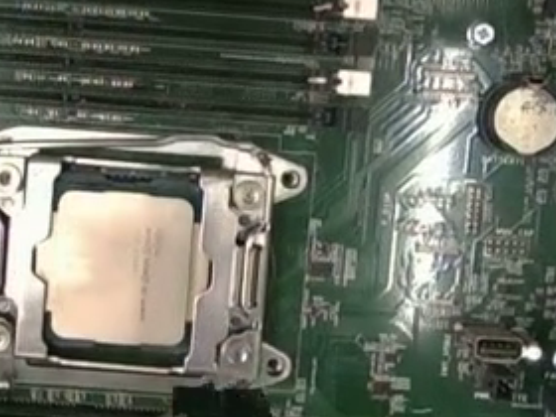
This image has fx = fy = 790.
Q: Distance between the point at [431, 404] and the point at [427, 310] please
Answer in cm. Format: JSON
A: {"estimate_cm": 2.9}
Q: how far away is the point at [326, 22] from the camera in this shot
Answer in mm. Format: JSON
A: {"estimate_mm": 226}
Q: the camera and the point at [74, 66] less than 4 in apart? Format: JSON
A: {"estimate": false}
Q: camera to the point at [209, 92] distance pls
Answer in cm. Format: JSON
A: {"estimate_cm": 22.9}
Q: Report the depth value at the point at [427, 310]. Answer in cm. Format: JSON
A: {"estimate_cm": 25.1}
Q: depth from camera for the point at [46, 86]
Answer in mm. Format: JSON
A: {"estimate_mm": 222}
